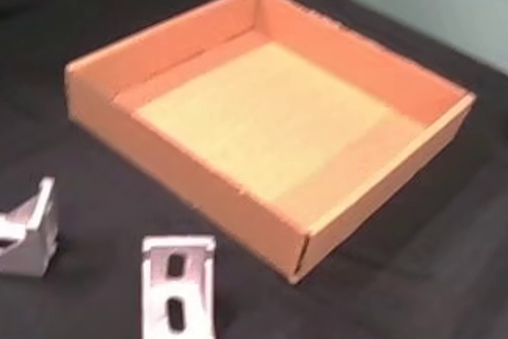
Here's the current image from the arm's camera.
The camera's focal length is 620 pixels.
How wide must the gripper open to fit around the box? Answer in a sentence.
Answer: Width-wise, the box comes in at 8.1 inches.
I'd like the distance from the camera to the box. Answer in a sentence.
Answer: Along the camera's viewing axis, the box is 14.4 inches out.
